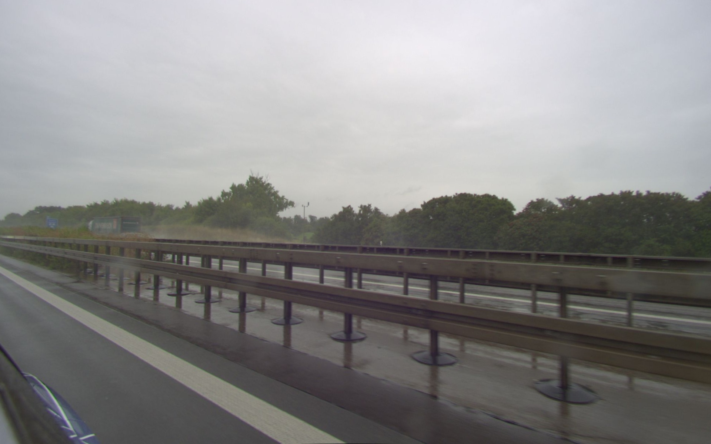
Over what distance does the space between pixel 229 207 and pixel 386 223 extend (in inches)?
1566

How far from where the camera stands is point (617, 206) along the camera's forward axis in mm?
22080

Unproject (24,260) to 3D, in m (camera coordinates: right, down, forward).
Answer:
(-17.35, 2.06, 19.69)

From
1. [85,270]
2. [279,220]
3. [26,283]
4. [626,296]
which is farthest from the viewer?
[279,220]

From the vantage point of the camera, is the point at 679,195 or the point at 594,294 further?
the point at 679,195

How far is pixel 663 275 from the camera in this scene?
9.12ft

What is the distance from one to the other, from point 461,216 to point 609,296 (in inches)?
1057

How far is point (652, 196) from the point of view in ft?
70.6

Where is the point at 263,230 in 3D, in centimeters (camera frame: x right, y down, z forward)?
(-1396, 153, 5961)

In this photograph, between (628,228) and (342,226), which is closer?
(628,228)

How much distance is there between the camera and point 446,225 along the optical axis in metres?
29.1

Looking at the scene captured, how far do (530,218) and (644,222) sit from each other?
21.2 feet

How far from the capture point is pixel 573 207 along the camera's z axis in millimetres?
25862

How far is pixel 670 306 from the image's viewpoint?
110 inches

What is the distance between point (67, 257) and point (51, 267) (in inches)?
53.8

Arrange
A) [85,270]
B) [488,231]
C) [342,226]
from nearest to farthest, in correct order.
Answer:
[85,270] < [488,231] < [342,226]

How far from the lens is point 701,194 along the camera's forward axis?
836 inches

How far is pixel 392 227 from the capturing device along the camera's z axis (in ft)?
108

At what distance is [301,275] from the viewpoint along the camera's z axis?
13.5 meters

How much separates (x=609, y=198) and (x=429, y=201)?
44.3 feet

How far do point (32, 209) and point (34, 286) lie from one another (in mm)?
8871

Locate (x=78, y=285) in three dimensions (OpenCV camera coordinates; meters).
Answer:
(-7.44, 1.73, 10.11)

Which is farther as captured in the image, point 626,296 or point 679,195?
point 679,195
